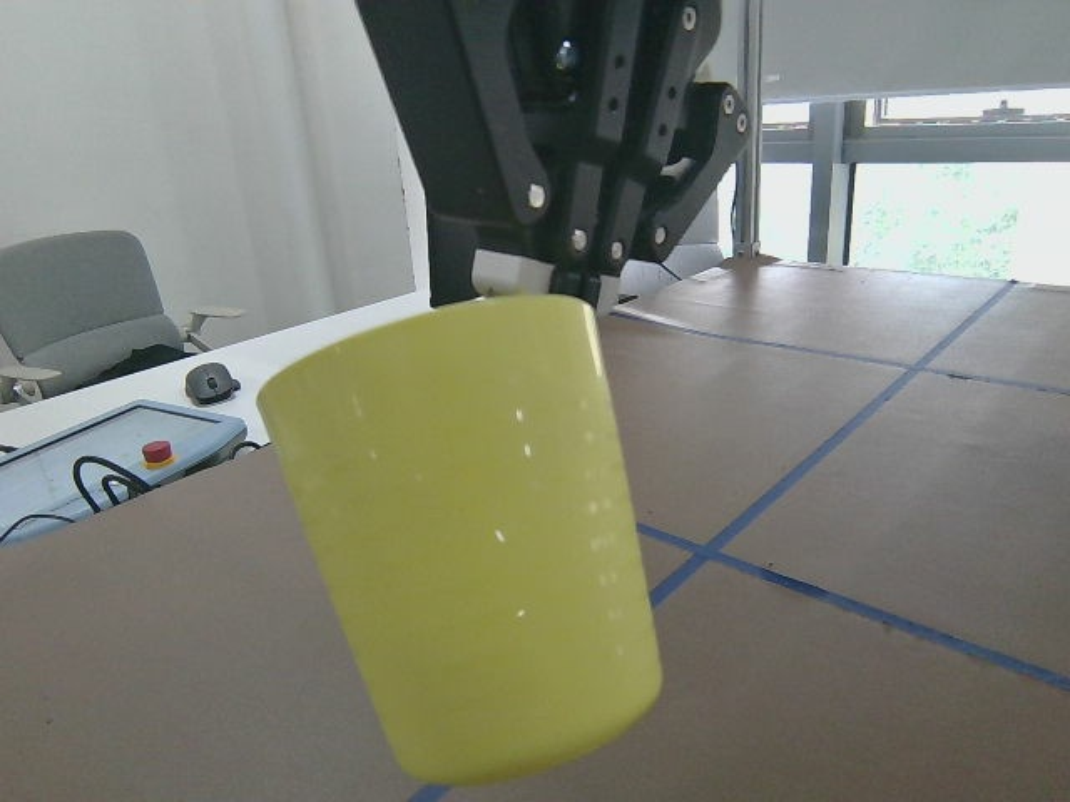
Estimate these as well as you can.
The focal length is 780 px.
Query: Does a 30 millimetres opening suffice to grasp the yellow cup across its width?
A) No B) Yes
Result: A
